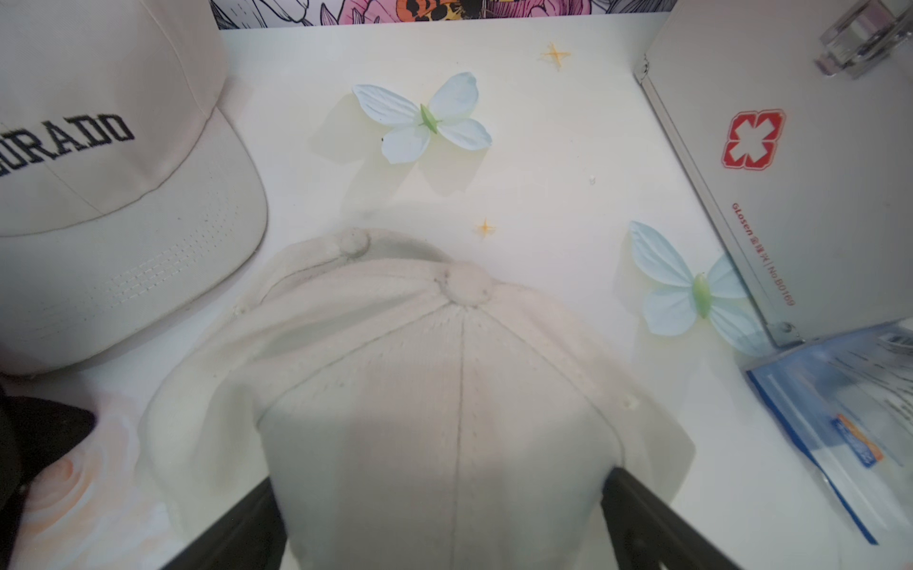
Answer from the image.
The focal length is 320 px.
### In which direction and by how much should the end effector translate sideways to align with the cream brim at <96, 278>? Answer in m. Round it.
It comes to 0.21 meters to the left.

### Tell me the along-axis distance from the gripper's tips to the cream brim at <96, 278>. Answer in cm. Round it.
11 centimeters more.

